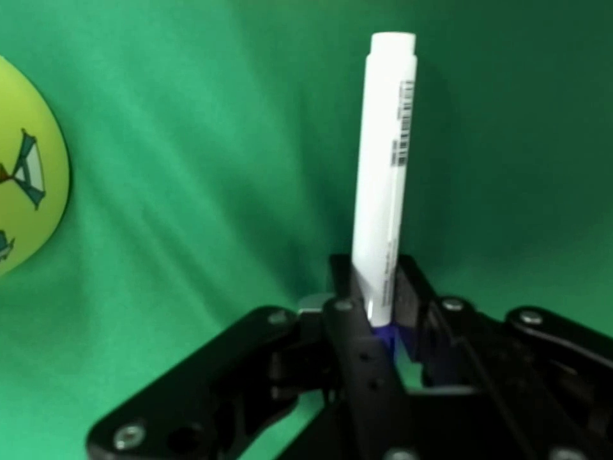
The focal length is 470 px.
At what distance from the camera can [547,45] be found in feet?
0.50

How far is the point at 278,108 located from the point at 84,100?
65 millimetres

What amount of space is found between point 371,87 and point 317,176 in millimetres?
36

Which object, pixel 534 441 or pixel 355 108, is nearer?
pixel 534 441

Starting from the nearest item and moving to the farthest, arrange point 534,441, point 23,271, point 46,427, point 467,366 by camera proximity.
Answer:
point 534,441 < point 467,366 < point 23,271 < point 46,427

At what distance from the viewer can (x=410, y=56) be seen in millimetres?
138

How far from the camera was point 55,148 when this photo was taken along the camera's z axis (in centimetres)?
15.3

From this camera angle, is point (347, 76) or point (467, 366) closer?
point (467, 366)

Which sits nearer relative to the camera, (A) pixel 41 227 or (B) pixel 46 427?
(A) pixel 41 227

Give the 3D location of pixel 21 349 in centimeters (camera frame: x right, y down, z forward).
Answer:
(-11.3, 4.7, 18.2)

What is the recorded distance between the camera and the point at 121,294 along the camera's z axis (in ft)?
0.58

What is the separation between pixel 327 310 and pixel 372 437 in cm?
5.4

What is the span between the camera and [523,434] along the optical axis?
0.247 ft

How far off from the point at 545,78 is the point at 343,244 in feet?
0.28

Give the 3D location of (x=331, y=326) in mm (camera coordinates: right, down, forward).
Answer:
(6, 24, 117)

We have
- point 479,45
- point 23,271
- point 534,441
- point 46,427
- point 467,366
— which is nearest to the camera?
point 534,441

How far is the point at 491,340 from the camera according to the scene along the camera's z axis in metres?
0.10

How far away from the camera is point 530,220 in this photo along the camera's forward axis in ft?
0.55

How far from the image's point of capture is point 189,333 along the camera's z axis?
18.0cm

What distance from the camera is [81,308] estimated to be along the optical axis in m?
0.18

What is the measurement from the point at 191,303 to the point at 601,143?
15.4 centimetres

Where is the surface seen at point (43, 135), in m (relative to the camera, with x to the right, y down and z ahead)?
(-0.084, -0.030, 0.146)

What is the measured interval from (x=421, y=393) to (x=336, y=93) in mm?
99
